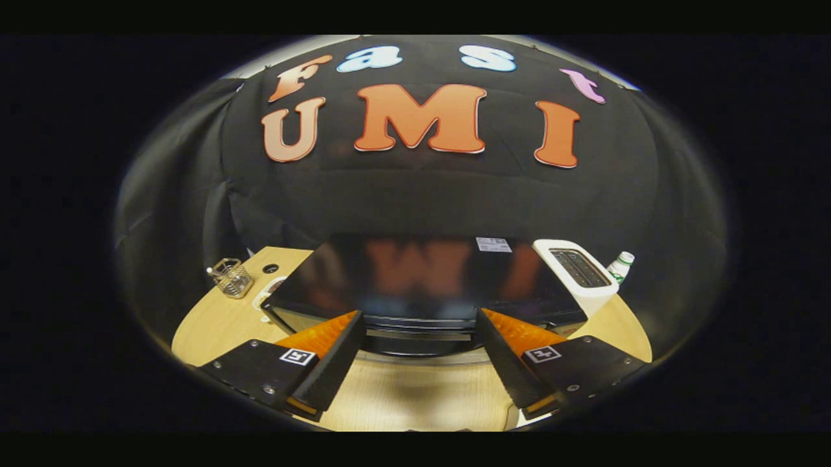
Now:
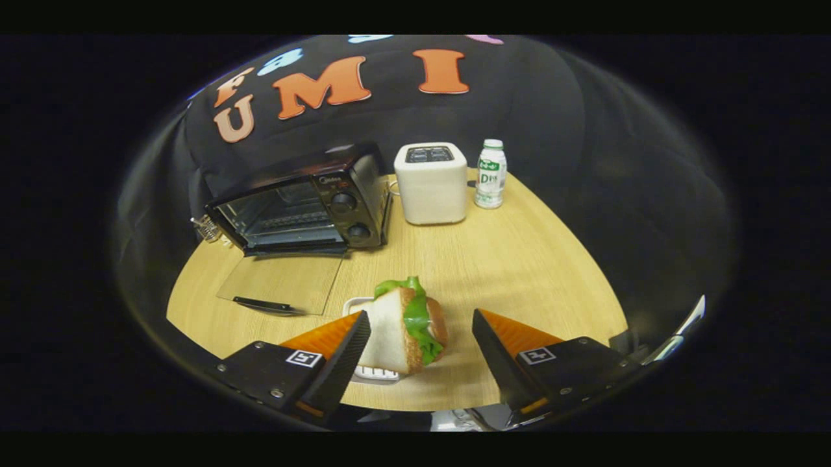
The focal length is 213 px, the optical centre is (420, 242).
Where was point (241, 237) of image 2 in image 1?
hidden
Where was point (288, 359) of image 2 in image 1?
on the gripper
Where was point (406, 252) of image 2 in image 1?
hidden
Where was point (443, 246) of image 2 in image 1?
hidden
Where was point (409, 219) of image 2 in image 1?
hidden
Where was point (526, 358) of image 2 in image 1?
on the gripper
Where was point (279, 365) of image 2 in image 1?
on the gripper
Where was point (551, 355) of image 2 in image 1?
on the gripper
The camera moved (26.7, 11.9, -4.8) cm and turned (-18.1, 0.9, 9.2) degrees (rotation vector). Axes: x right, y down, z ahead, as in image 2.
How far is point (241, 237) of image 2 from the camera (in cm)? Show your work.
Same point in image 1: hidden, so can't triangulate
Depth by eye ≈ 34.6 cm
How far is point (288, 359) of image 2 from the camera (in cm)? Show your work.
Same point in image 1: it moves with the camera, so can't triangulate
Depth by eye ≈ 6.7 cm
